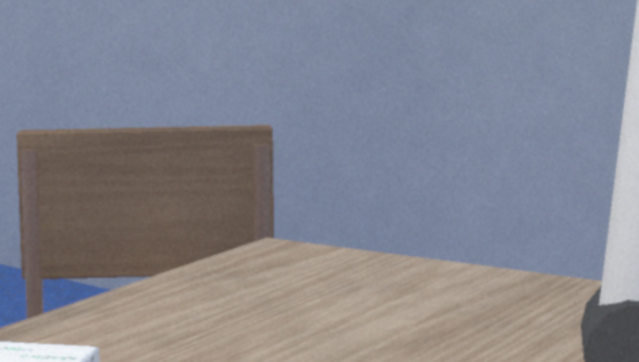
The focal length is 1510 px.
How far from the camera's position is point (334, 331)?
1.36 metres

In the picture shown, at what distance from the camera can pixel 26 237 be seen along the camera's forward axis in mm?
2458

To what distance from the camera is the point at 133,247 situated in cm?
248.8

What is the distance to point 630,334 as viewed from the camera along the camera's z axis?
86.7 centimetres

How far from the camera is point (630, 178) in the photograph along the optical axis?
2.851ft

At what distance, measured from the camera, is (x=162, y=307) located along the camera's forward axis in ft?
4.74

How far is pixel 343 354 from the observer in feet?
4.24

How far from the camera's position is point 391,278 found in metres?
1.55

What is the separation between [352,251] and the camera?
167.8 centimetres

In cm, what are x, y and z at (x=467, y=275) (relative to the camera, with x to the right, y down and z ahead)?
(15.2, 9.7, 156.6)

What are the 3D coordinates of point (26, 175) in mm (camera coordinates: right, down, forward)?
(-478, -8, 2438)
